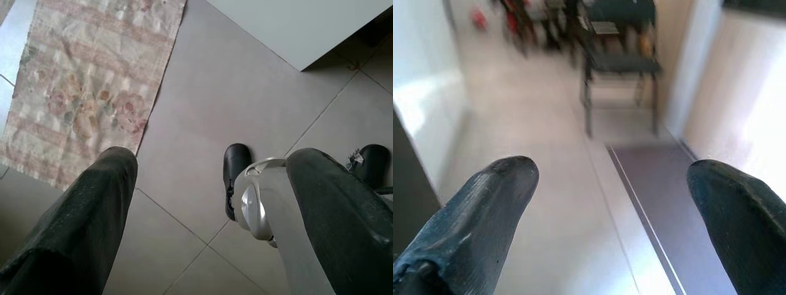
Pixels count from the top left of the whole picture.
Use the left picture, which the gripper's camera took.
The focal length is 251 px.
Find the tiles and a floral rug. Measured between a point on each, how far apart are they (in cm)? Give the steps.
Tiles: pixel (202, 93), depth ~ 62.7 cm
Floral rug: pixel (93, 79), depth ~ 64.9 cm
Gap across the image ~ 28.9 cm
Depth gap = 64.9 - 62.7 = 2.2 cm
Straight-line distance = sqrt(gap across the image**2 + depth gap**2) = sqrt(28.9**2 + 2.2**2) = 29.0 cm
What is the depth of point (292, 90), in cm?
60.5
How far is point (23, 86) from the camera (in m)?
0.672
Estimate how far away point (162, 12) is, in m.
0.612
